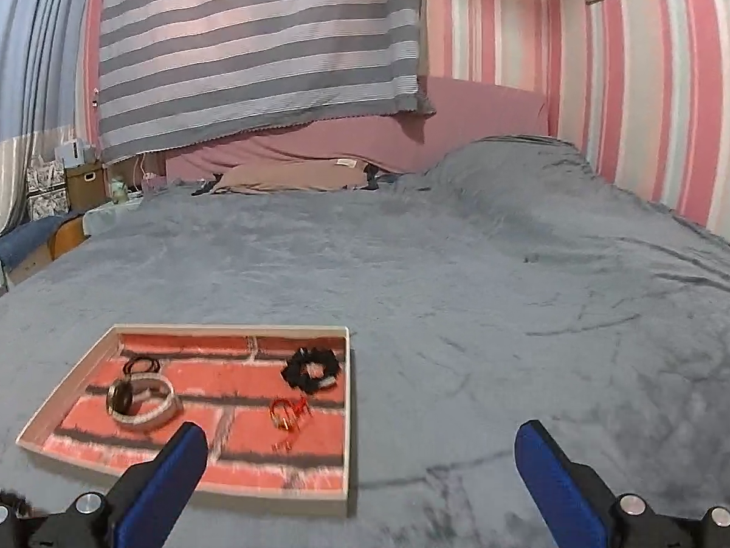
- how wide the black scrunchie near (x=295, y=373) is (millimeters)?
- roughly 58 mm
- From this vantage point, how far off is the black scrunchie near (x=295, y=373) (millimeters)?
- It's roughly 409 mm from the lens.
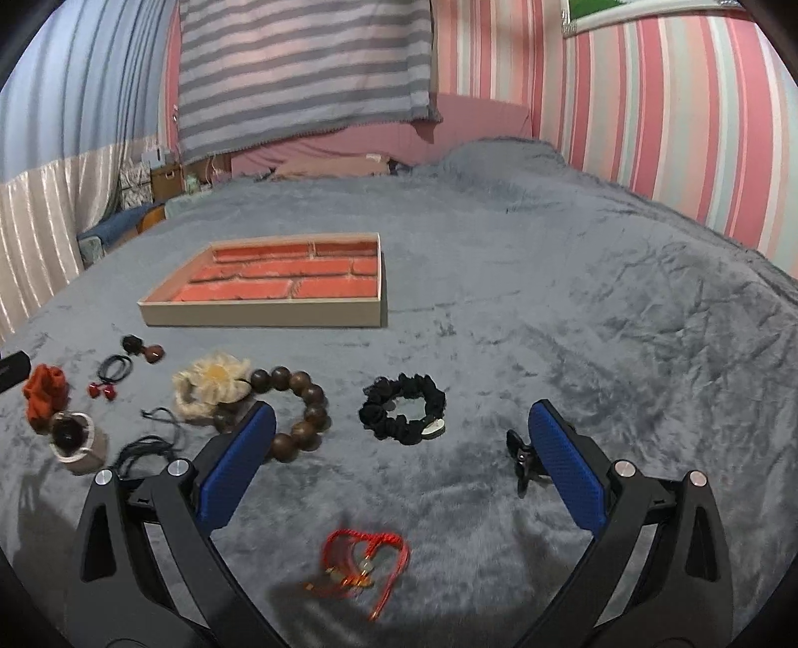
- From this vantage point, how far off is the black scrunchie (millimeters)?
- It's roughly 223 mm from the lens.
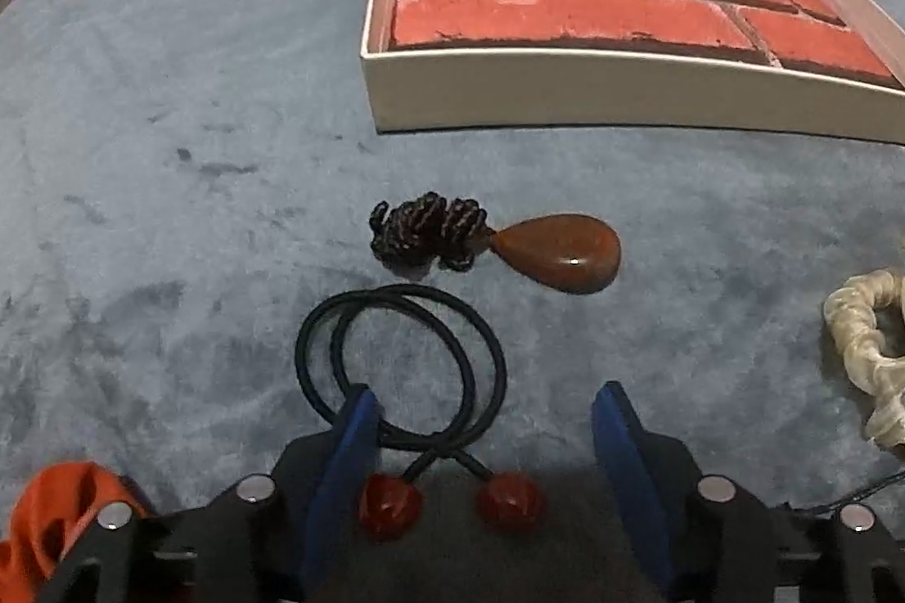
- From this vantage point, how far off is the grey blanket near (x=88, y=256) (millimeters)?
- It's roughly 149 mm from the lens.
